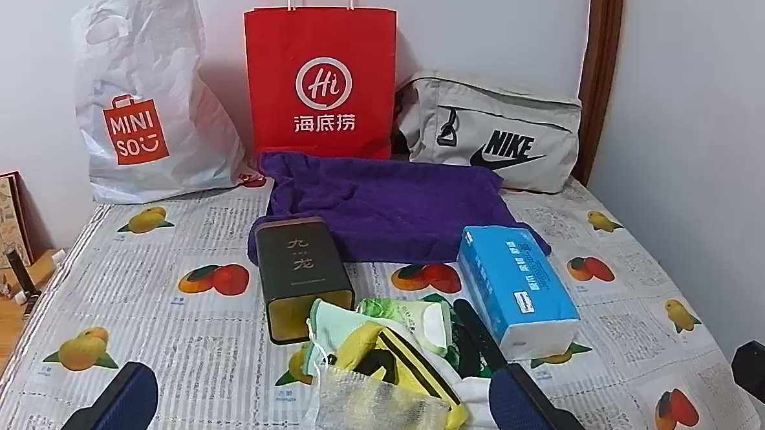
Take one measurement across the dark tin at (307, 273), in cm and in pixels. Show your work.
Actual size ≈ 8.0 cm
Endpoints: (260, 285), (343, 264)
Apparent size = √((343 - 260)² + (285 - 264)²) = 86 px
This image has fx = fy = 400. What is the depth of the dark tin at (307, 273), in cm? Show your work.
Distance from the camera = focal length × actual size / apparent size = 400 × 8.0 / 86 = 37.2 cm
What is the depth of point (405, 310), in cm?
33.4
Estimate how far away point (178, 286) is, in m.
0.44
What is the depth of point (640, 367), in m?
0.33
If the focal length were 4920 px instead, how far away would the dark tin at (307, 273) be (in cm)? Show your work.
Distance from the camera = focal length × actual size / apparent size = 4920 × 8.0 / 86 = 457.7 cm
